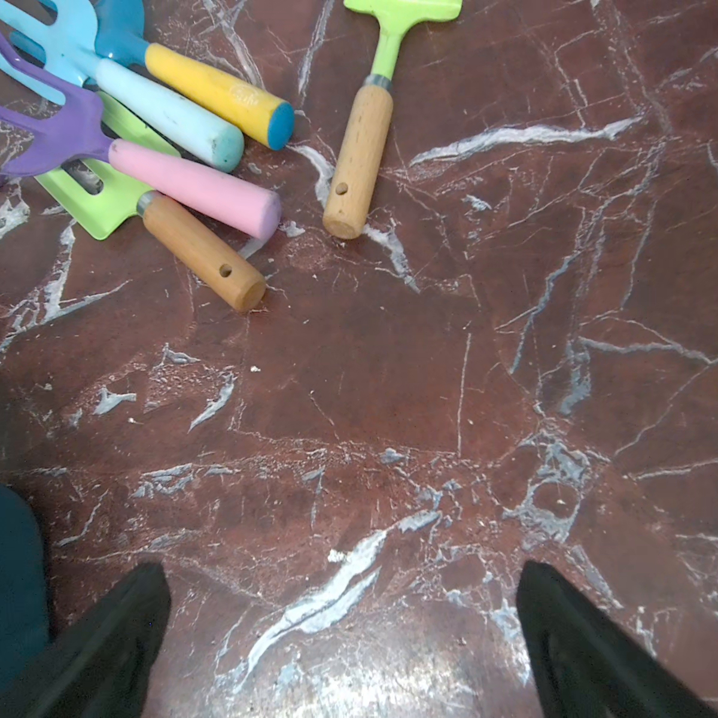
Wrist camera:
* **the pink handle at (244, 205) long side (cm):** 10.8
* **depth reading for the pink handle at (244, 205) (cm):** 21.9
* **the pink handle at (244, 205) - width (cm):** 2.3
